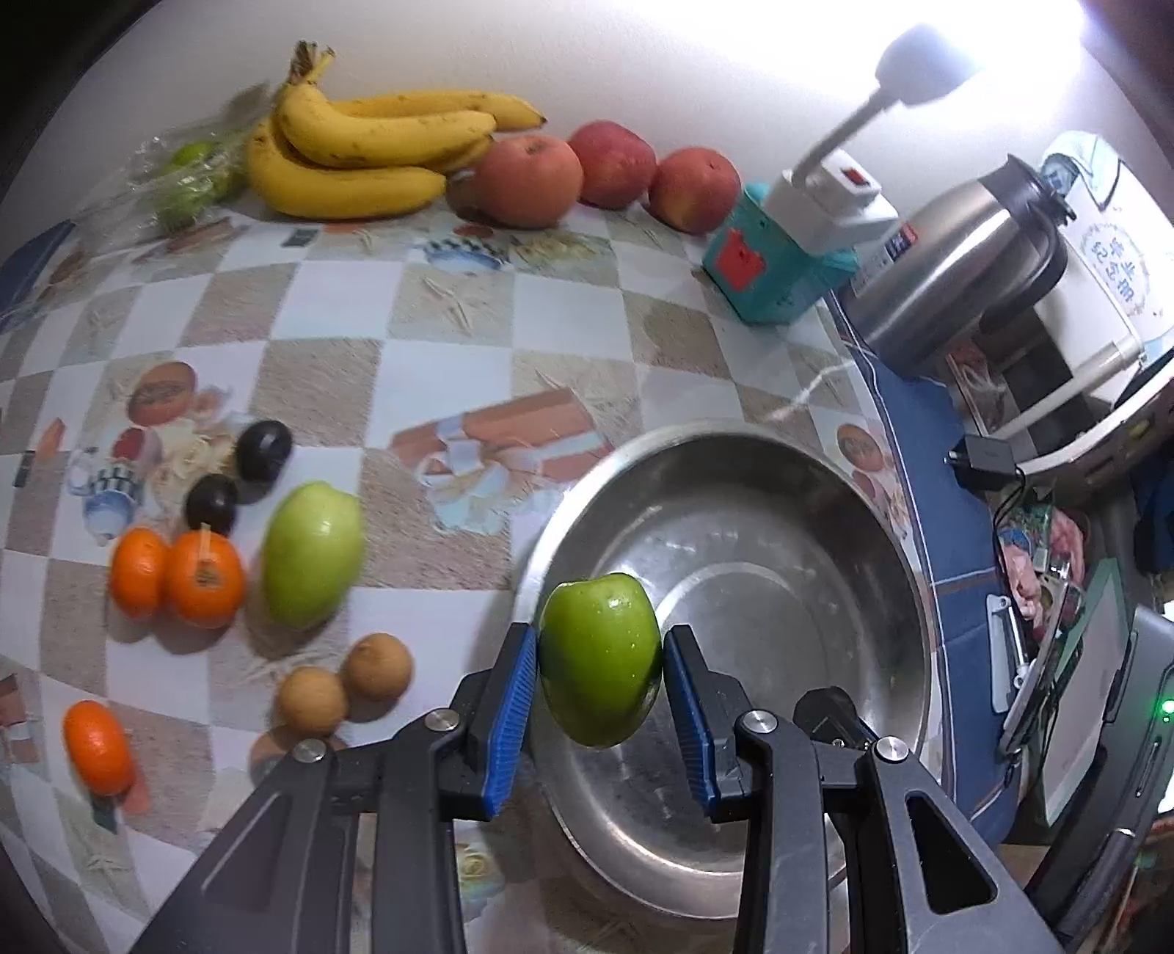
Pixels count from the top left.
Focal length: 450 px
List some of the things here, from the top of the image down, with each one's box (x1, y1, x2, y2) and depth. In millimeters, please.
1. yellow banana bunch: [246, 115, 446, 219], 179 mm
2. red peach: [568, 120, 656, 209], 253 mm
3. red peach: [473, 134, 583, 228], 214 mm
4. red peach: [649, 147, 741, 234], 273 mm
5. teal plastic box: [703, 183, 858, 325], 251 mm
6. stainless steel bowl: [515, 422, 929, 920], 220 mm
7. small brown longan: [342, 633, 414, 701], 132 mm
8. small brown longan: [277, 666, 348, 736], 120 mm

